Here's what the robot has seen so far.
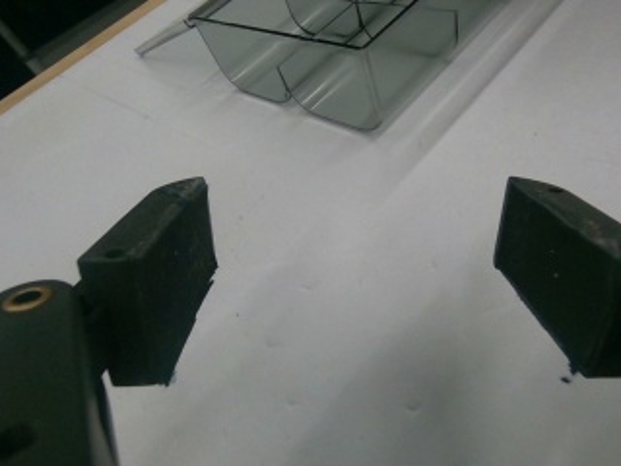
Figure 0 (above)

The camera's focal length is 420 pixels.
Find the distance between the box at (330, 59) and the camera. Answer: 7 in
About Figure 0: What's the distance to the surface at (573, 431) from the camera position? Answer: 4 in
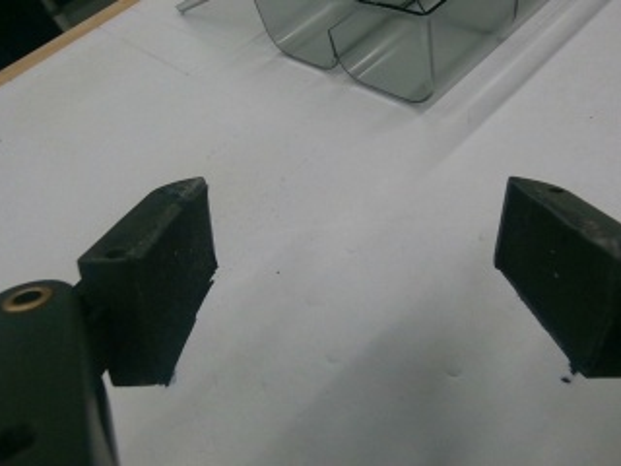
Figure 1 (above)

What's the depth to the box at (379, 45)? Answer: 7 in
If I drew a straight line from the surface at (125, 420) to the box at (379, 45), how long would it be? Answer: 7 in
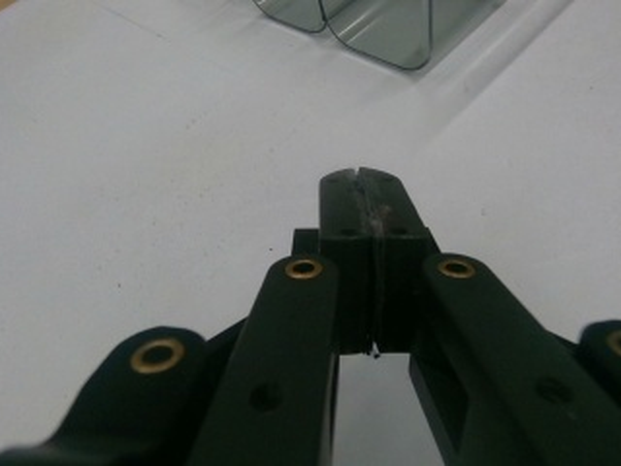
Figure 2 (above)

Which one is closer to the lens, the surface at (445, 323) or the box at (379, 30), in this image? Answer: the surface at (445, 323)
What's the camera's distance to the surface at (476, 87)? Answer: 7 in
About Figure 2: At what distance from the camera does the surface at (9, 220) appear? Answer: 7 in
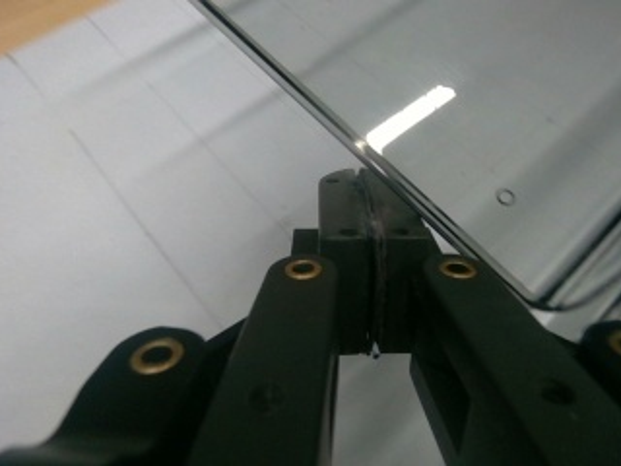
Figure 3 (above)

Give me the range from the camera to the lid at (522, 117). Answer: 5 in
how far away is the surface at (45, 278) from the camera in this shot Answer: 5 in
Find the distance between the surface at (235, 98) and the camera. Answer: 6 in
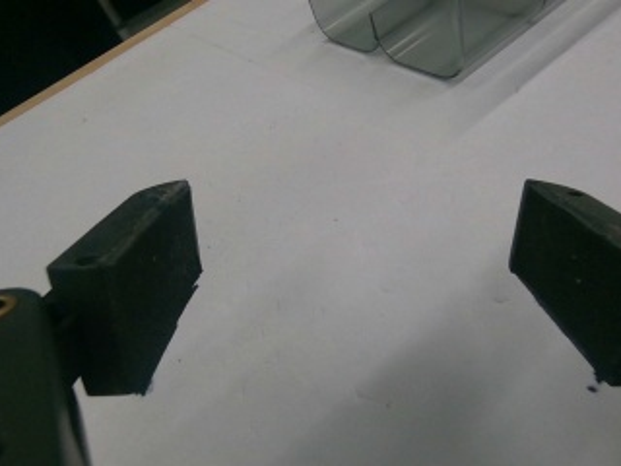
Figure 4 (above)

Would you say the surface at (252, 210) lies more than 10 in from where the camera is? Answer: no
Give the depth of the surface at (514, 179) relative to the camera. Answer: 6 in
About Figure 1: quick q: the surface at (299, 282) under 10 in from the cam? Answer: yes
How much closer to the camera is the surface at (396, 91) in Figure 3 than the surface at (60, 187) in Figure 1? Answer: 3 in
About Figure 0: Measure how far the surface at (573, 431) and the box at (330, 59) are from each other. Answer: 6 in
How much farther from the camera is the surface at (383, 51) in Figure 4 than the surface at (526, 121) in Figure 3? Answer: 4 in
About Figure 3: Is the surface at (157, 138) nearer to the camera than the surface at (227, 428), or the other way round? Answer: the surface at (227, 428)
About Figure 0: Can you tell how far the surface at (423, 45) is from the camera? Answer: 7 in
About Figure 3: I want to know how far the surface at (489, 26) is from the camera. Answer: 6 in
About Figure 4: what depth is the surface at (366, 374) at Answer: 5 in
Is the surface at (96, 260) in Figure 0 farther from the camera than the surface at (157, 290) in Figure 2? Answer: no
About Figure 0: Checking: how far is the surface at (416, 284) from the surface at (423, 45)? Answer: 4 in
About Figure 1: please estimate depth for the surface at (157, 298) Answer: 3 in
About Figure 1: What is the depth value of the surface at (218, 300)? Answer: 6 in
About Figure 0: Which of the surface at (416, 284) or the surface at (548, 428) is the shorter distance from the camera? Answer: the surface at (548, 428)
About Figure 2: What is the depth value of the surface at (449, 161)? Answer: 6 in
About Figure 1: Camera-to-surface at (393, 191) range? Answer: 6 in
